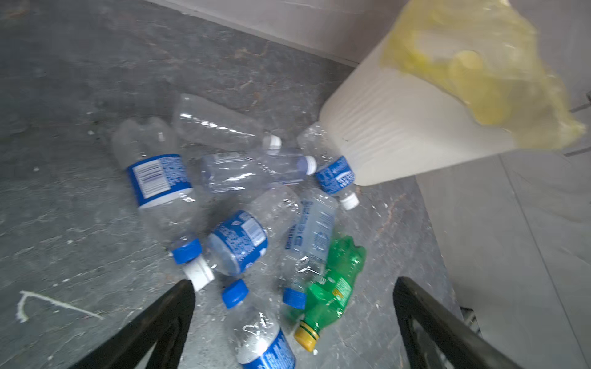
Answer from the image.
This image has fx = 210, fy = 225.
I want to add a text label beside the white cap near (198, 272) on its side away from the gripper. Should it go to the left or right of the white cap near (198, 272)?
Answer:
Left.
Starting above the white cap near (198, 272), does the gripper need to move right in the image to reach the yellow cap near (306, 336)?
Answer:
Yes.
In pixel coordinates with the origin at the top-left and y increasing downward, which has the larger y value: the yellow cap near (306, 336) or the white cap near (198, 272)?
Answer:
The yellow cap.
